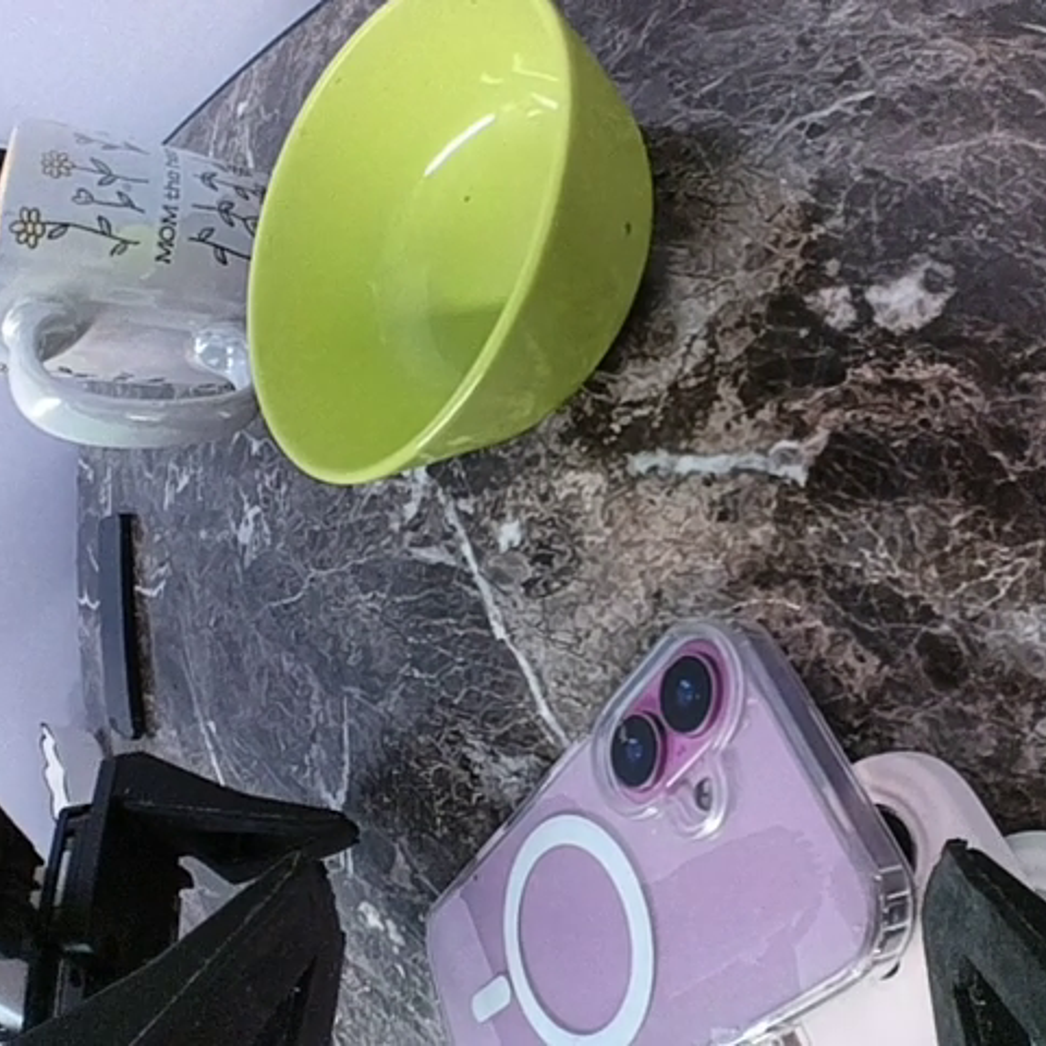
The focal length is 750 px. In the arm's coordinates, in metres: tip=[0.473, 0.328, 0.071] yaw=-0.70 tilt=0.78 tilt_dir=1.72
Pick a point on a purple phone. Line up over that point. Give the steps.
Purple phone: pixel (698, 877)
Spot straight below the gripper: (733, 841)
Error right in the picture: about -0.007 m
Error up in the picture: about -0.009 m
Picture right, in the arm's axes = (cos(yaw), sin(yaw)) = (cos(-0.70), sin(-0.70)) = (0.765, -0.644)
Picture up, in the arm's axes = (-sin(yaw), cos(yaw)) = (0.644, 0.765)
Move = error right * picture right + error up * picture up = -0.007 * (0.765, -0.644) + (-0.009) * (0.644, 0.765) = (-0.011, -0.002) m
Goal = tip + move = (0.473, 0.328) + (-0.011, -0.002) = (0.462, 0.326) m
Distance to move = sqrt((-0.011)^2 + (-0.002)^2) = 0.011 m
Lined up to begin with (within 0.02 m)? 0.011 < 0.02, so yes
